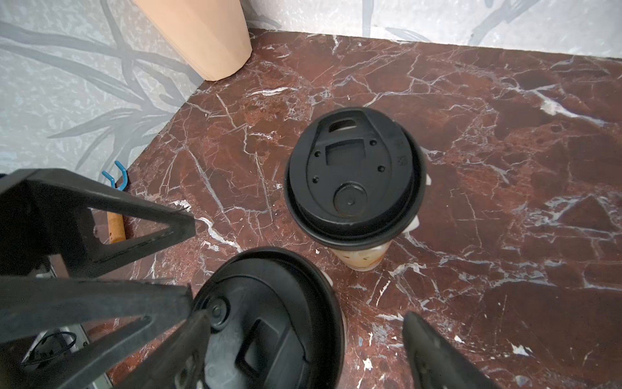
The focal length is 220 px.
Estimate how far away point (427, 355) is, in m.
0.076
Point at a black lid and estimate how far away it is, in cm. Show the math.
Location: (355, 173)
Endpoints: (323, 243), (387, 116)
Span in pixels = √((387 - 323)² + (243 - 116)²) = 142 px
True span ≈ 7.9 cm
Depth = focal length · true span / span in pixels = 220 · 7.9 / 142 = 12.2 cm
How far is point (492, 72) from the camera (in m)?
0.344
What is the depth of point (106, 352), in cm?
8.8
